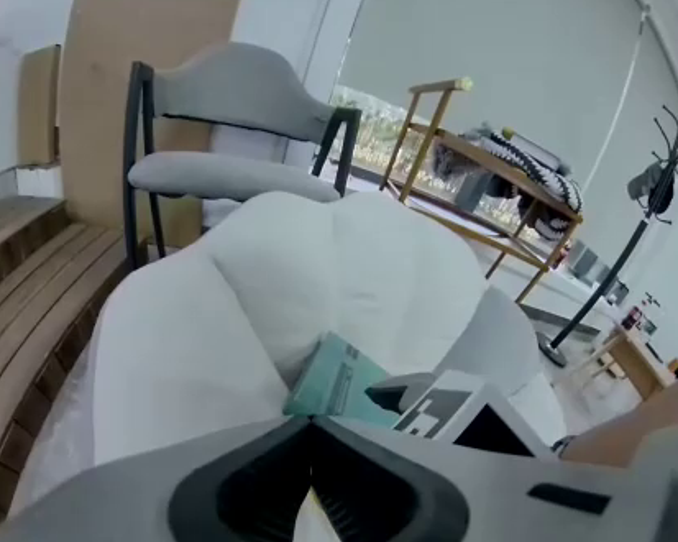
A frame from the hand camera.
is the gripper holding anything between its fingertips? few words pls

nothing clearly held

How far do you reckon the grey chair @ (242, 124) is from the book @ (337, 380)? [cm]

roughly 78.3 cm

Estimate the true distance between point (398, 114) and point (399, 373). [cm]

roughly 109.5 cm

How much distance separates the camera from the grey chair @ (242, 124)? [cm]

roughly 69.8 cm

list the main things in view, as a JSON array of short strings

["grey chair", "white bean bag", "teal book or box", "white object with black panel", "wooden rack", "striped fabric", "coat stand", "wooden steps", "window blind"]

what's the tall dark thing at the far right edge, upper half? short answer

a coat stand

